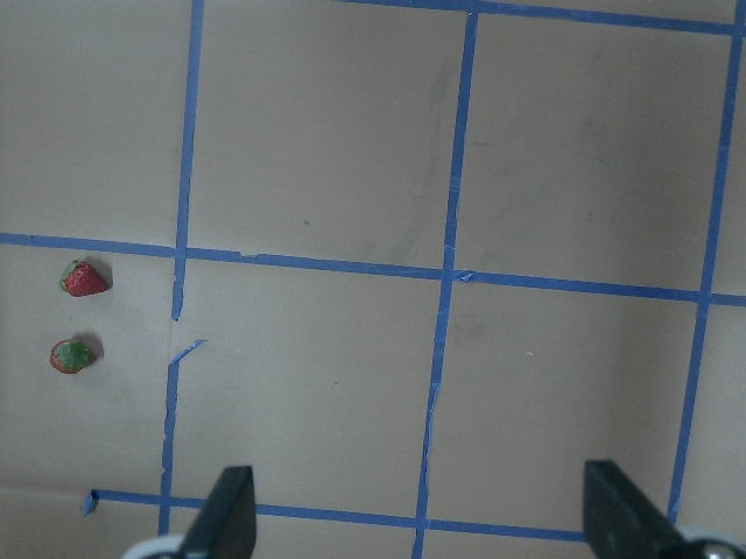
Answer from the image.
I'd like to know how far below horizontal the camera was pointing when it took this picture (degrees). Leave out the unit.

85

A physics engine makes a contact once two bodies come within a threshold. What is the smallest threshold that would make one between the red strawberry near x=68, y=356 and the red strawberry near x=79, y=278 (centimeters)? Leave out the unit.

4.2

